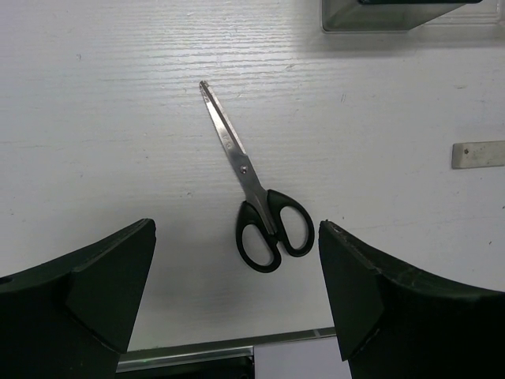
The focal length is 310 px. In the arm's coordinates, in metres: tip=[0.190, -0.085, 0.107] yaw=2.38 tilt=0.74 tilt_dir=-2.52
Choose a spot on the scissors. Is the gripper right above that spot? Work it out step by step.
Scissors: pixel (262, 207)
Where the gripper would land: (220, 193)
Error right in the image ≈ 0.032 m
Error up in the image ≈ -0.011 m
Image right, in the arm's axes = (cos(yaw), sin(yaw)) = (cos(2.38), sin(2.38)) = (-0.724, 0.690)
Image up, in the arm's axes = (-sin(yaw), cos(yaw)) = (-0.690, -0.724)
Move = error right * image right + error up * image up = 0.032 * (-0.724, 0.690) + (-0.011) * (-0.690, -0.724) = (-0.016, 0.030) m
New position = tip + move = (0.190, -0.085) + (-0.016, 0.030) = (0.174, -0.055) m
Distance to move = sqrt((-0.016)^2 + 0.030^2) = 0.034 m
Lined up (within 0.02 m)? 0.034 >= 0.02, so no
